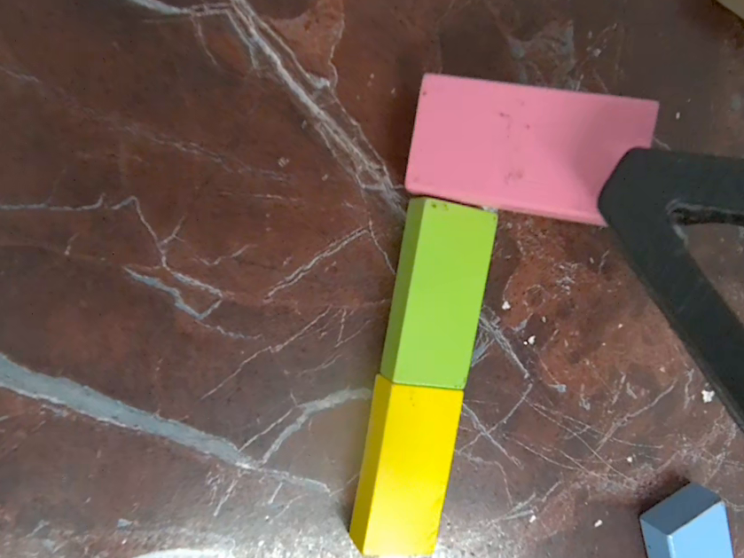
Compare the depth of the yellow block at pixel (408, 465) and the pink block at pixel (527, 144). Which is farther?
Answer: yellow block
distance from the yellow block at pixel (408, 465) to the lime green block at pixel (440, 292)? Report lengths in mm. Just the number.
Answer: 49
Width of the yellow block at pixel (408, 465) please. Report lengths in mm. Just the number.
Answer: 28
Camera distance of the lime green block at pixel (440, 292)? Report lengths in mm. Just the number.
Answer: 171
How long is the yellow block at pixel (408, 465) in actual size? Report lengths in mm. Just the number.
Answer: 49
